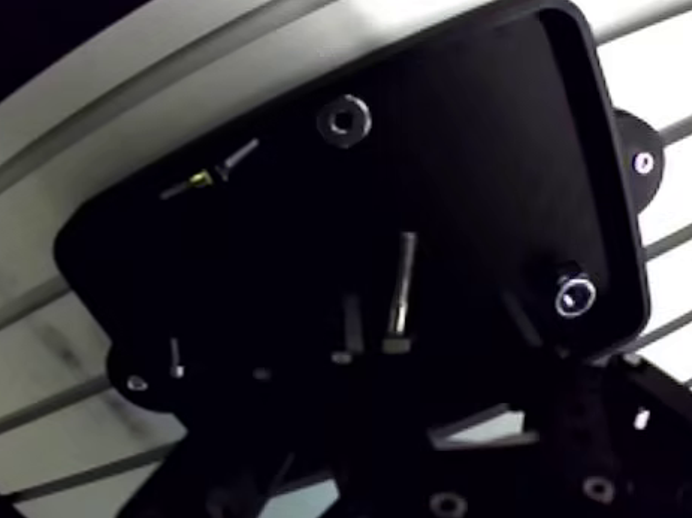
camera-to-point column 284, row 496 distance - 28.3 cm.
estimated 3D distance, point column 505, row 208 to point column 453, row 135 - 3.5 cm.
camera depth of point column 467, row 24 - 16.7 cm.
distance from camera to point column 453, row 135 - 19.0 cm.
